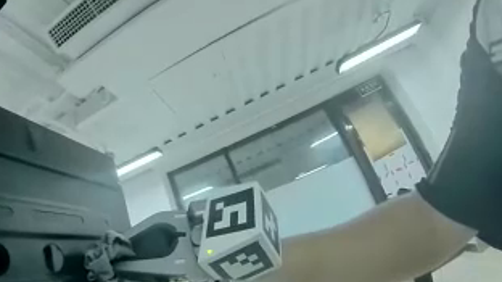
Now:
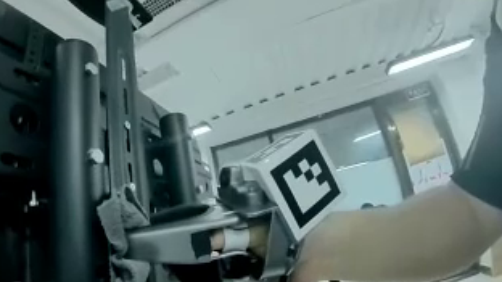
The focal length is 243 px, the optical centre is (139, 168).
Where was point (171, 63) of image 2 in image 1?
[105, 87]
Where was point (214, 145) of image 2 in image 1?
[170, 171]
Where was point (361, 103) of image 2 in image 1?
[313, 108]
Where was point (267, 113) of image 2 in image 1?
[220, 131]
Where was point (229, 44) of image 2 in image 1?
[165, 58]
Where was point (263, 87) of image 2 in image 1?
[211, 104]
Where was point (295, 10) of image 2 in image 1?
[232, 13]
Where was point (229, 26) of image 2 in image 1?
[162, 38]
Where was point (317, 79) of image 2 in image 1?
[266, 89]
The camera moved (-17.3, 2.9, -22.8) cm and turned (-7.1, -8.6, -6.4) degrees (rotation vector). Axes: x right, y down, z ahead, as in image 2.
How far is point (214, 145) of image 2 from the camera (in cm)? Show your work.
In image 1: (170, 171)
Lens distortion: small
Corrected for the turn = (170, 171) rotated by (7.1, 8.6, 6.4) degrees = (209, 146)
Disparity in x = 209 - 214 = -5 px, too small to triangulate
Depth by eye ≈ 399.9 cm
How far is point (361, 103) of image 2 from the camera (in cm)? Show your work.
In image 1: (313, 108)
Lens distortion: too large to triangulate
Depth by eye ≈ 273.9 cm
